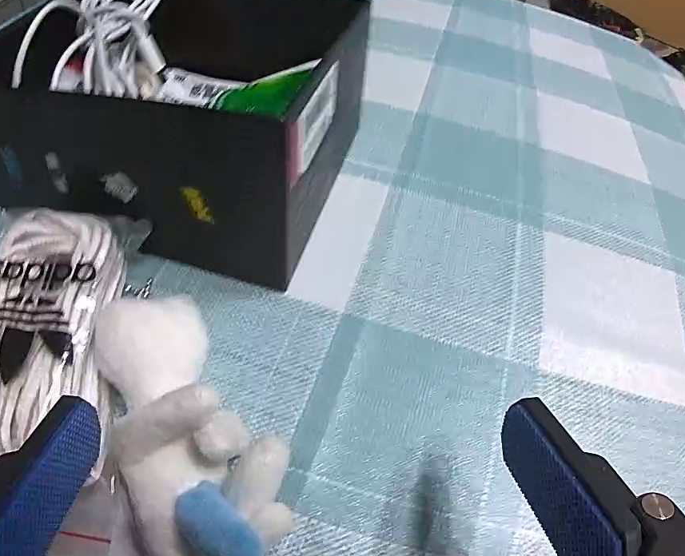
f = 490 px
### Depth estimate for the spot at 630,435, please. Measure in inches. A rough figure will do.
6

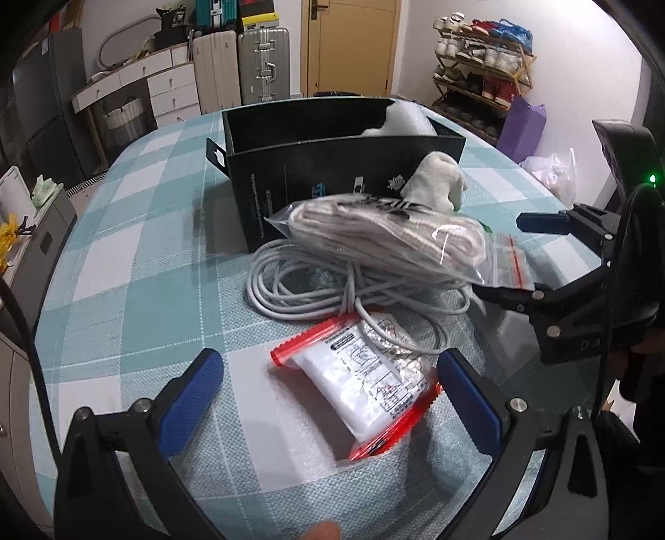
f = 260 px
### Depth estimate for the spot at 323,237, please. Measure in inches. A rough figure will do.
5

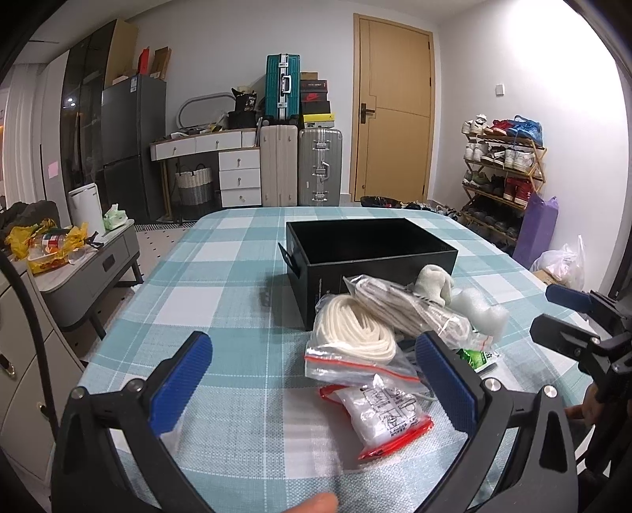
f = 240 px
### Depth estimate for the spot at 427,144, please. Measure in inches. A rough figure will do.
88

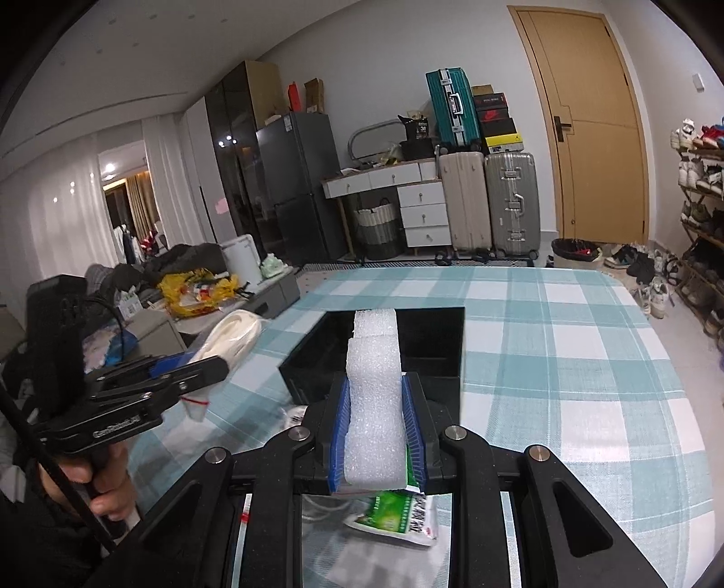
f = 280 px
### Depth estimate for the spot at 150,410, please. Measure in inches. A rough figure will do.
4

